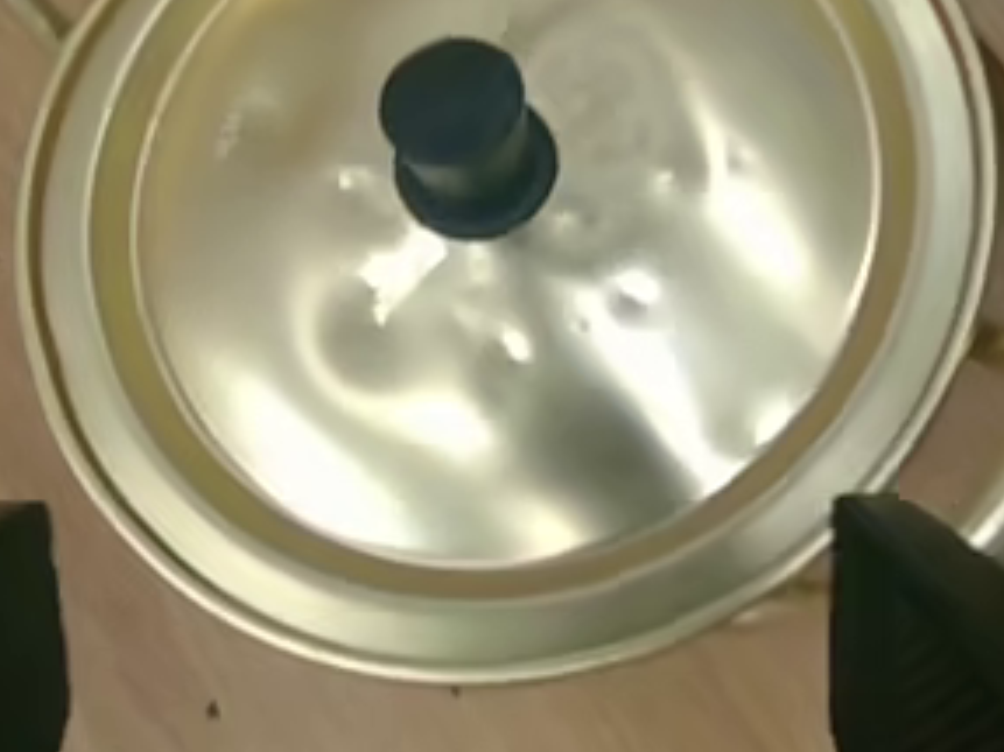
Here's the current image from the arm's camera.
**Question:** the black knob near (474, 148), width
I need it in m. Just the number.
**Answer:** 0.023

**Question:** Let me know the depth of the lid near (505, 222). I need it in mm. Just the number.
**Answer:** 225

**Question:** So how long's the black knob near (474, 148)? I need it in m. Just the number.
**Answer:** 0.033

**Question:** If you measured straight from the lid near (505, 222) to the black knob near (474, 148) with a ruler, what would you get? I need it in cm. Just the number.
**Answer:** 2.1

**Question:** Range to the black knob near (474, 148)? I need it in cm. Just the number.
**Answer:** 20.8

